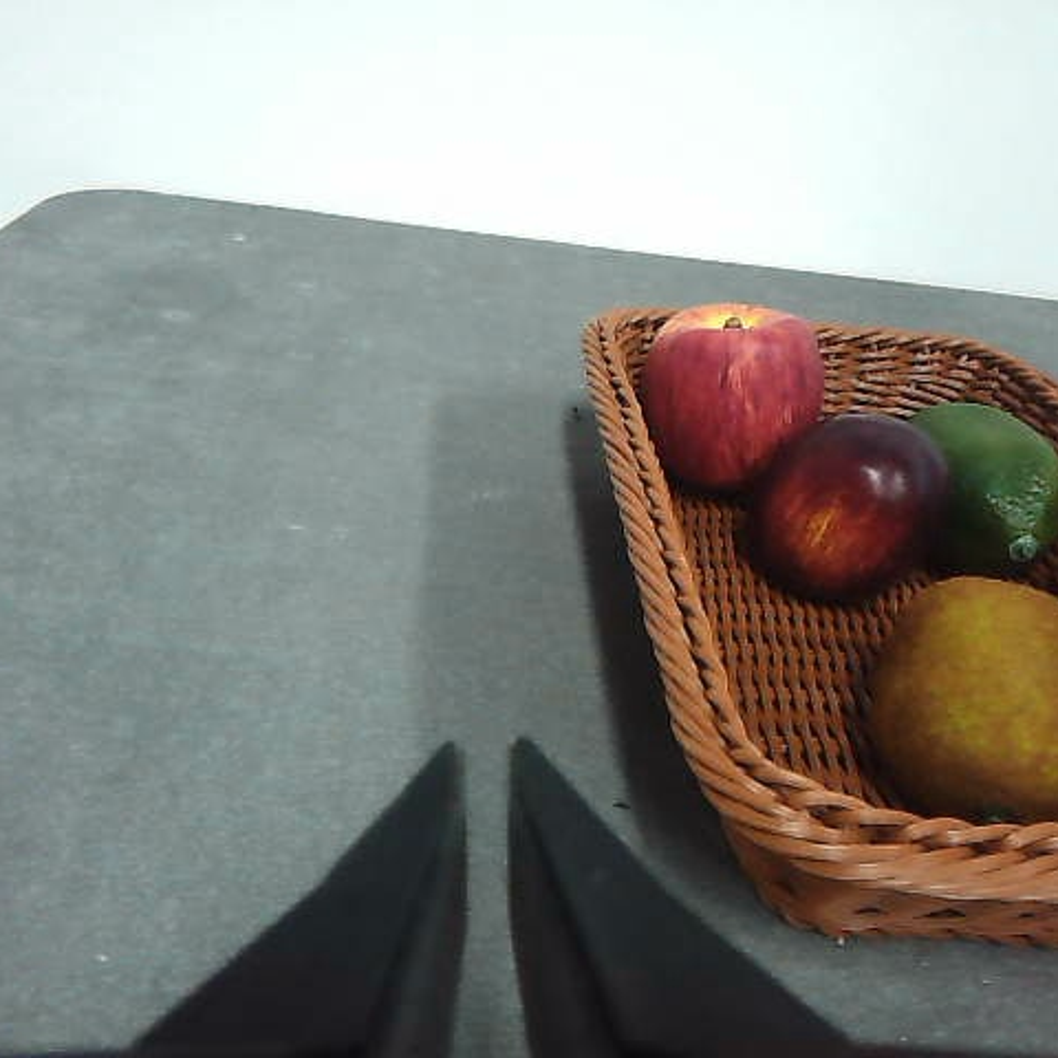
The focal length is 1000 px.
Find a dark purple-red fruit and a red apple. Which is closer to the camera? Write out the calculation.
Dark purple-red fruit: at (847, 499), depth ≈ 32.1 cm
Red apple: at (730, 391), depth ≈ 36.2 cm
Comparison: 32.1 < 36.2
Closer: dark purple-red fruit
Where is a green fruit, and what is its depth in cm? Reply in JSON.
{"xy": [995, 483], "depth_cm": 34.3}
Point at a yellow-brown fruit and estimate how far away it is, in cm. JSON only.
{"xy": [995, 695], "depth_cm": 25.0}
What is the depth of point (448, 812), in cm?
10.3
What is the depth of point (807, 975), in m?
0.235
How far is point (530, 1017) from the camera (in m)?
0.109
